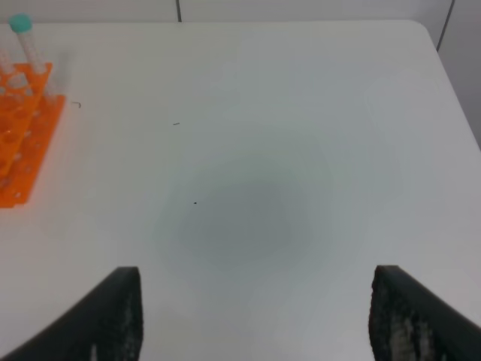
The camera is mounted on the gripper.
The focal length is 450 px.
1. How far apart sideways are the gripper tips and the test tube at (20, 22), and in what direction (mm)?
left: 211
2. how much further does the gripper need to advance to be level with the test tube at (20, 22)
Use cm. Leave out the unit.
36.1
